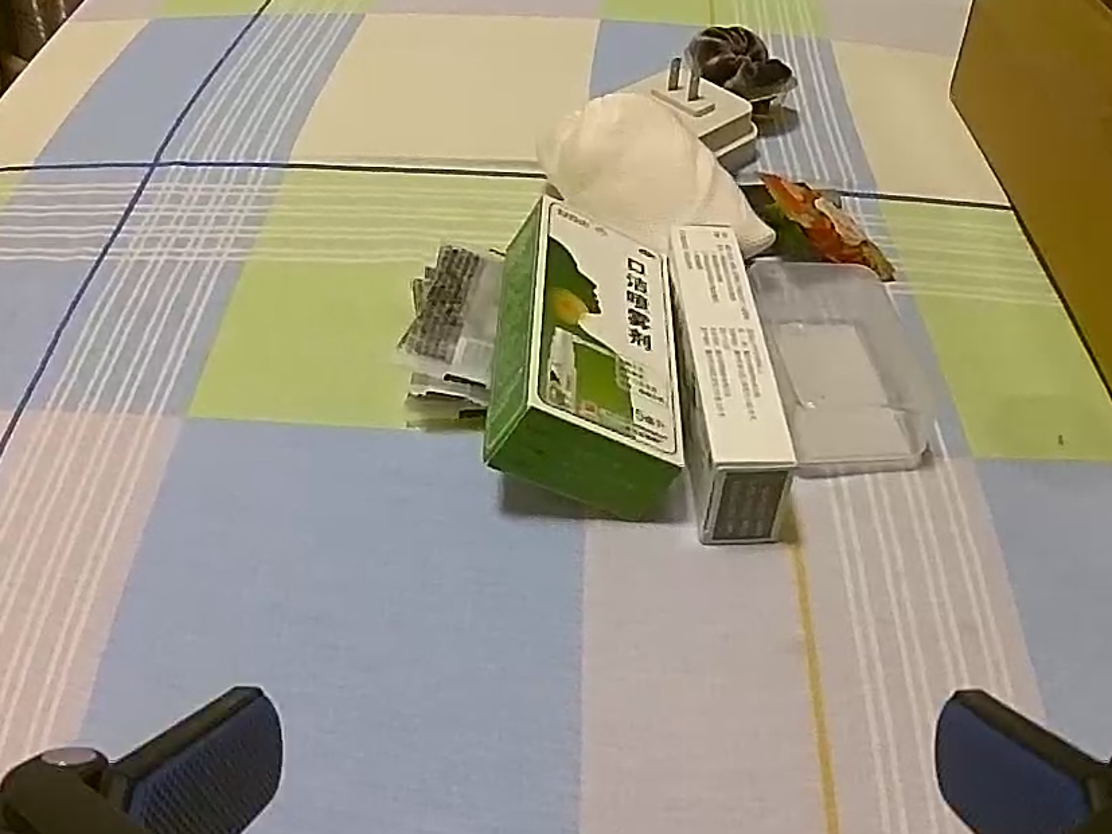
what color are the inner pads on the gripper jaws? The inner pads are dark blue.
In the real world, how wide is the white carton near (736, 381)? 3.1 cm
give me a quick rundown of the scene A cluster of small items sits on a checked cloth, including a green and white box, a slim white box, a clear plastic tray and some small packets. Behind them are a white cloth-like item, a white plug adapter and a dark, shiny, ridged object. The gripper's two jaws are open at the bottom corners.
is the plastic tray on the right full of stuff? No, the clear plastic tray on the right looks empty.
